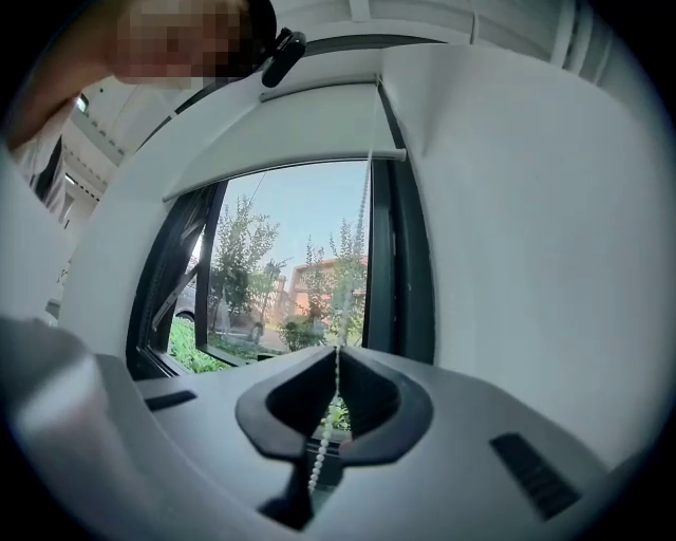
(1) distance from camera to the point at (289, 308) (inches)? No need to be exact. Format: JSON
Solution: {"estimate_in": 18}
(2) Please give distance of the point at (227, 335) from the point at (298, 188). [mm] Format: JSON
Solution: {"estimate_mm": 592}
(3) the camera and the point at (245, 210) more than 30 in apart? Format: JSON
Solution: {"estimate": false}
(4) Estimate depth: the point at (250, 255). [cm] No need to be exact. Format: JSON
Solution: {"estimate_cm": 51}
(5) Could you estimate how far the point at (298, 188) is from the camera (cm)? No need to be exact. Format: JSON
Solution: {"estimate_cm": 51}
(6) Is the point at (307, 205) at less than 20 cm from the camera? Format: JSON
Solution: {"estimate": false}
